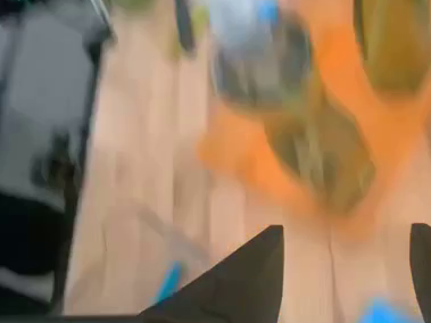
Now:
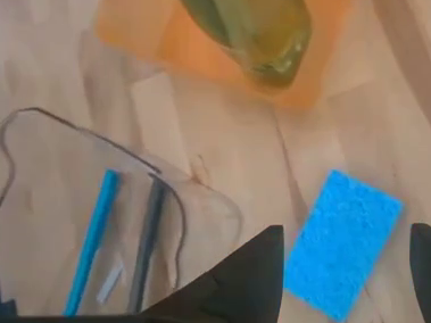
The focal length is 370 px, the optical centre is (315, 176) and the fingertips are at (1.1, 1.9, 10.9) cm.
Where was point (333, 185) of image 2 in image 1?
[375, 312]
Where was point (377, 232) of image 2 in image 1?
out of view
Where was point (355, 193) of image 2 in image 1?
[394, 322]
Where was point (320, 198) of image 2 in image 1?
[361, 322]
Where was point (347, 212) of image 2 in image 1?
out of view
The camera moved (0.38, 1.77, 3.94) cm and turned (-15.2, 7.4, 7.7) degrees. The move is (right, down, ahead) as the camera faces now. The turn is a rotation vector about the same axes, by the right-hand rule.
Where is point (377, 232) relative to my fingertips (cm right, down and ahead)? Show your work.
Match in image 1: out of view, so can't triangulate
Depth by eye ≈ 28.3 cm
Right of the camera = (x − centre x) × depth ÷ focal length = (377 − 315) × 28.3 ÷ 370 = 4.7 cm
Down from the camera = (y − centre y) × depth ÷ focal length = (232 − 176) × 28.3 ÷ 370 = 4.3 cm
Offset = (right, down, depth) − fingertips = (4.7, 4.3, 28.3) − (1.1, 1.9, 10.9) = (3.6, 2.4, 17.4) cm
If I closed now, would that point be between the fingertips? no
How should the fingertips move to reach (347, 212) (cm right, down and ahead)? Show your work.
Match in image 1: out of view, so can't triangulate
Depth by eye ≈ 29.0 cm
Right of the camera = (x − centre x) × depth ÷ focal length = (347 − 315) × 29.0 ÷ 370 = 2.5 cm
Down from the camera = (y − centre y) × depth ÷ focal length = (212 − 176) × 29.0 ÷ 370 = 2.8 cm
Offset = (right, down, depth) − fingertips = (2.5, 2.8, 29.0) − (1.1, 1.9, 10.9) = (1.4, 0.9, 18.1) cm
If I closed now, would that point be between the fingertips? no
